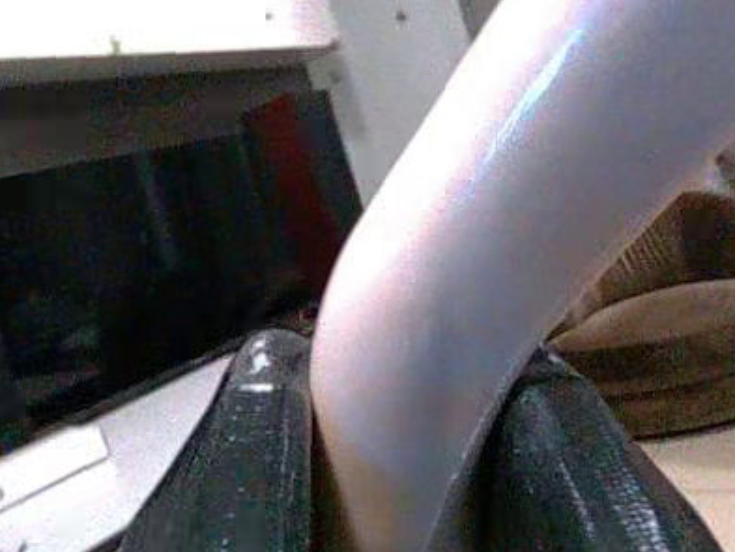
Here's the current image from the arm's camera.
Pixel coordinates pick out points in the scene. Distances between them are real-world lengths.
Q: Estimate the distance that separates the spot at pixel (504, 154) and the spot at pixel (438, 292). Reply in plain English.
A: They're about 14 millimeters apart.
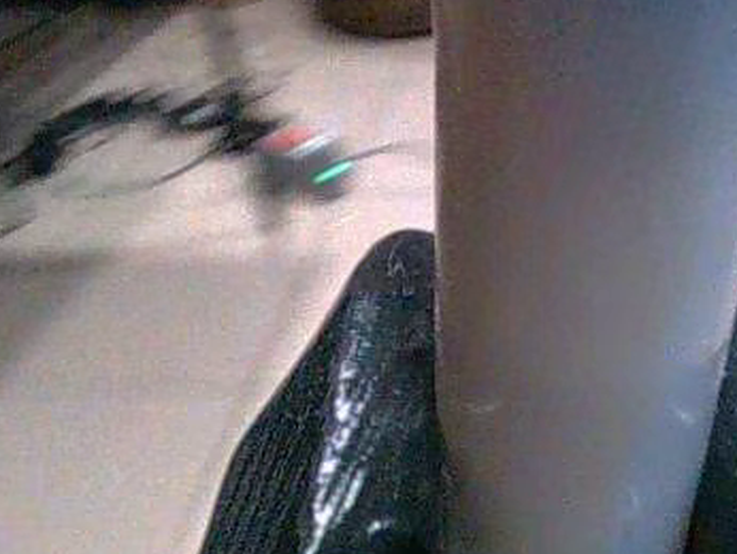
Q: Estimate the distance that separates the spot at pixel (620, 318) and the spot at pixel (356, 437). Reply in plain English.
A: They're about 20 millimeters apart.
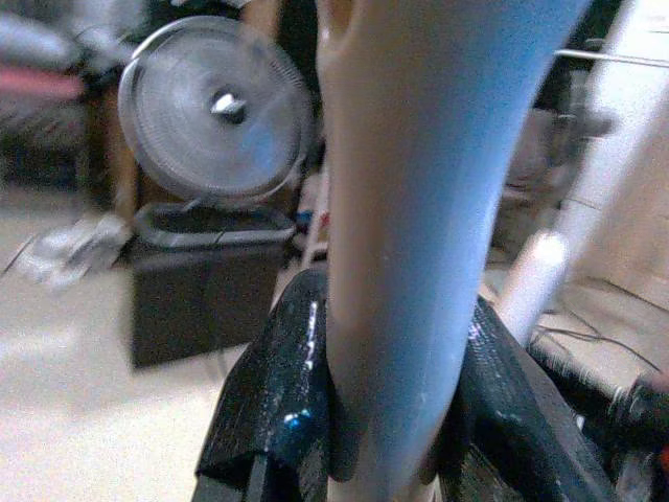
Q: Estimate the distance that separates the spot at pixel (175, 291) and the spot at pixel (358, 401). Reply in plain English.
A: They're about 921 millimeters apart.
